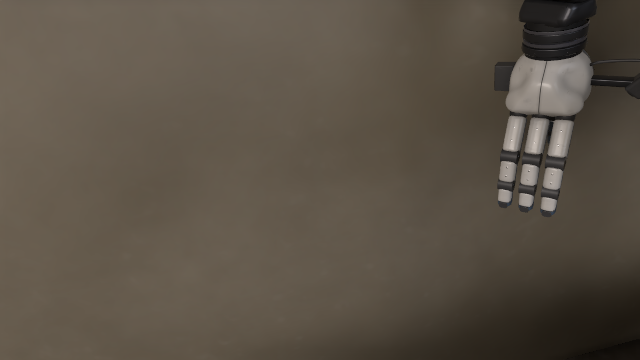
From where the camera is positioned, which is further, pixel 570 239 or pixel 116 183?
pixel 570 239

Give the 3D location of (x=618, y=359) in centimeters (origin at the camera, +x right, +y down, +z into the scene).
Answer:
(83.3, 50.1, 111.0)

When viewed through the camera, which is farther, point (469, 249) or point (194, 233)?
point (469, 249)

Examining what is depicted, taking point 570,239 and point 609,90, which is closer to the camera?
point 609,90

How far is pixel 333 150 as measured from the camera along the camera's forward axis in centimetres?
67.4

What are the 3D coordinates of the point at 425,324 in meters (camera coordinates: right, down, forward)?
(0.255, 0.350, 0.962)

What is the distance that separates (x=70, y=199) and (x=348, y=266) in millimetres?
519

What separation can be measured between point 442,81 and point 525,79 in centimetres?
21.8

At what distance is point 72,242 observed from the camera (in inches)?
27.31

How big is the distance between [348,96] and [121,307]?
0.606 meters

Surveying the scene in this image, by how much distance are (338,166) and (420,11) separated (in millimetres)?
274

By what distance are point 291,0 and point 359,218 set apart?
40.2 cm

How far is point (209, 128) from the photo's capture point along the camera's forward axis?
0.621m

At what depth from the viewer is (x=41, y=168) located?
615 millimetres

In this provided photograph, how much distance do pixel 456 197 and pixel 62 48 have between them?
2.246 ft

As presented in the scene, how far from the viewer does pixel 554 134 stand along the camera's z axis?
42.4 cm

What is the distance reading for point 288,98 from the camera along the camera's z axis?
24.19 inches

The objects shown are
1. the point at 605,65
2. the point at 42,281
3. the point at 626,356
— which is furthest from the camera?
the point at 626,356

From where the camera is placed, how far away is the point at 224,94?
0.596 m

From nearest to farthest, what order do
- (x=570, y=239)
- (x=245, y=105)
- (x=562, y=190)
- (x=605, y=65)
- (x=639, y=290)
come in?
(x=245, y=105)
(x=605, y=65)
(x=562, y=190)
(x=570, y=239)
(x=639, y=290)

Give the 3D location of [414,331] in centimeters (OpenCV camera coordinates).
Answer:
(23.1, 37.0, 97.1)

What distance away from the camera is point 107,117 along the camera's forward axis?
58.9 centimetres

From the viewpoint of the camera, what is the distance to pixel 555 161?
42.3cm
